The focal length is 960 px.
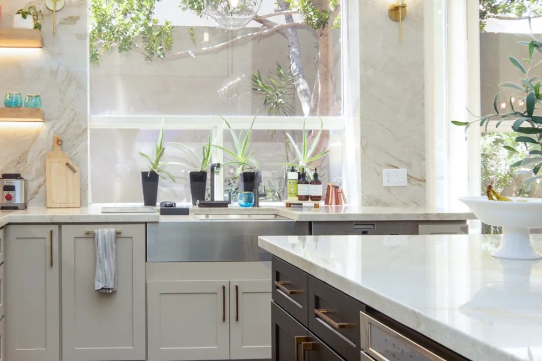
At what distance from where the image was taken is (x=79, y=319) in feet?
16.8

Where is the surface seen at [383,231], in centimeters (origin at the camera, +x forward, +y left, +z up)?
(492, -58, -26)

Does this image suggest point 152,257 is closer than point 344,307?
No

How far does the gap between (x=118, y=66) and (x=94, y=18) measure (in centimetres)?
33

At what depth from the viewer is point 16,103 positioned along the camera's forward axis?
5481 millimetres

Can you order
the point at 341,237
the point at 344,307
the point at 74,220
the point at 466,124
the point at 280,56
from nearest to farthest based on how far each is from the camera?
the point at 466,124
the point at 344,307
the point at 341,237
the point at 74,220
the point at 280,56

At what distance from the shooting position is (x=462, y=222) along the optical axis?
5.08m

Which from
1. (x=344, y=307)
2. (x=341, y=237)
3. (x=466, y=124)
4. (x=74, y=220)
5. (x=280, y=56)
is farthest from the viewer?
(x=280, y=56)

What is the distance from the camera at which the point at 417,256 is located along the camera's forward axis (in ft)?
8.37

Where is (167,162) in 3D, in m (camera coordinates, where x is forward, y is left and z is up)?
(5.96, 0.62, 0.12)

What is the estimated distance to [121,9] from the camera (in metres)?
5.94

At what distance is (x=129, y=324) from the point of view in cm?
513

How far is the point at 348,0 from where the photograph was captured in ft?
19.3

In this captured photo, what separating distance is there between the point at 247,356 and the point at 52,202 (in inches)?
53.7

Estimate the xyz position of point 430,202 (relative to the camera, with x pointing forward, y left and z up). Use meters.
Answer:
(5.60, -0.94, -0.13)

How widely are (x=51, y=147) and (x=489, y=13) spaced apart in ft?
9.90

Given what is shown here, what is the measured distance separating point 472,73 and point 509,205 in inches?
167

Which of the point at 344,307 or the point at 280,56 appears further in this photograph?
the point at 280,56

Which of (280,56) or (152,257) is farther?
(280,56)

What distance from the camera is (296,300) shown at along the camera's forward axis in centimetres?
290

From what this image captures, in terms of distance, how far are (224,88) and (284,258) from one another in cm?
316

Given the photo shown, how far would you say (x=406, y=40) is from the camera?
18.2 feet

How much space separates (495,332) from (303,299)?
4.66ft
